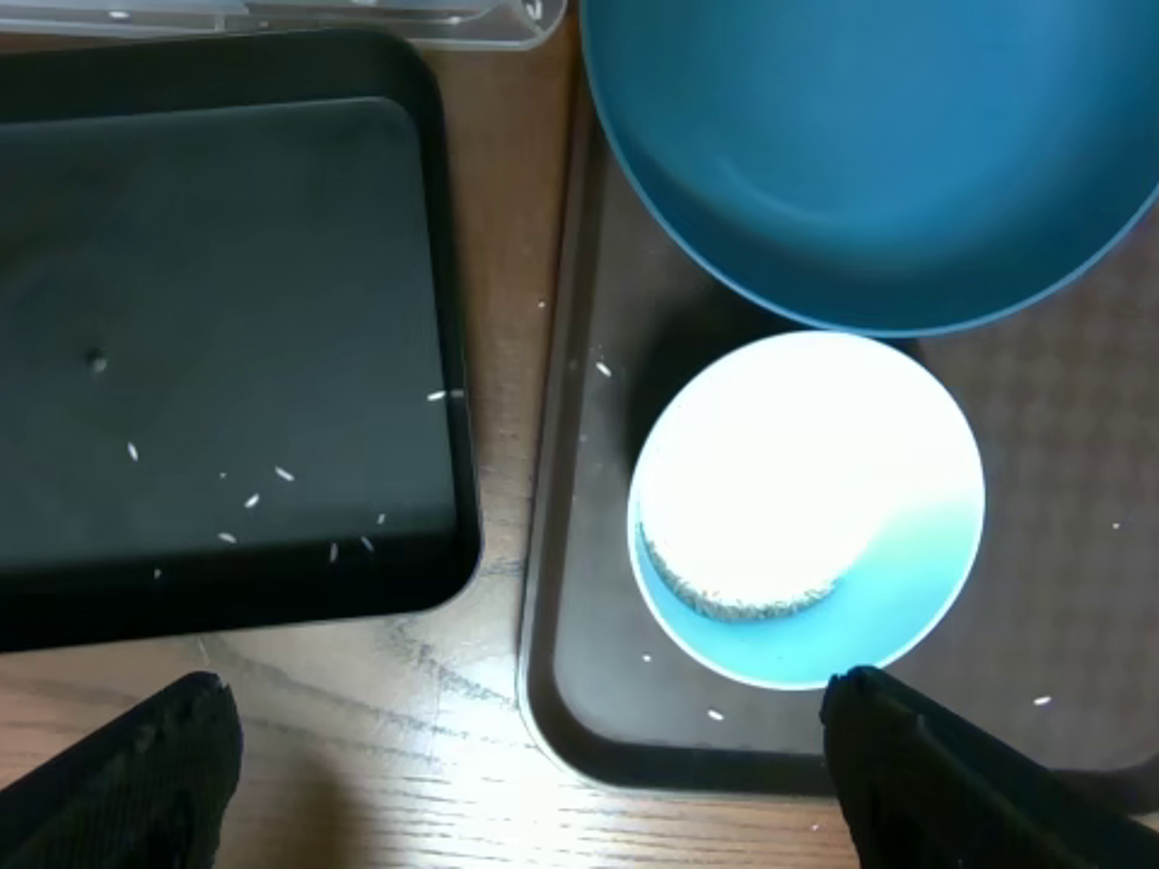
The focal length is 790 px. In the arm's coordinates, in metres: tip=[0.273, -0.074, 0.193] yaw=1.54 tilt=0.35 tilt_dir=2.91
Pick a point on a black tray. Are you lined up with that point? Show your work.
Black tray: pixel (102, 245)
Where the gripper would land: (481, 468)
Gap right in the picture ≈ -0.136 m
Gap up in the picture ≈ 0.080 m
Picture right, in the arm's axes = (cos(yaw), sin(yaw)) = (cos(1.54), sin(1.54)) = (0.031, 1.000)
Picture up, in the arm's axes = (-sin(yaw), cos(yaw)) = (-1.000, 0.031)
Move = gap right × picture right + gap up × picture up = -0.136 × (0.031, 1.000) + 0.080 × (-1.000, 0.031) = (-0.084, -0.134) m
Goal = tip + move = (0.273, -0.074) + (-0.084, -0.134) = (0.189, -0.208) m
Length of the move = √((-0.084)² + (-0.134)²) = 0.158 m
Lined up (within 0.02 m)? 0.158 ≥ 0.02, so no
